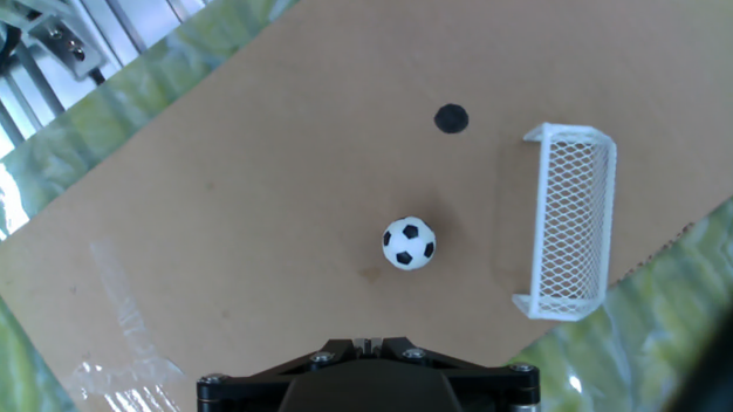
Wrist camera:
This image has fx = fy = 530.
> What's the camera's distance to the point at (658, 336) (cm)?
~36.3 cm.
> Q: distance between the point at (363, 268) and the point at (6, 25) (cm)?
~32.9 cm.
> Distance of the point at (608, 184) from the lens (cm)?
~35.3 cm.
> Distance of the point at (6, 25) from the lens (cm)?
~40.6 cm.
> Please tell me the depth of the point at (223, 56) as seen from the camera. (Unit: cm)
~39.4 cm.
> From the point at (61, 347), how far is the point at (608, 184) (cm)?
~41.3 cm.
> what depth is the point at (61, 347) at
(Unit: cm)
~40.2 cm.
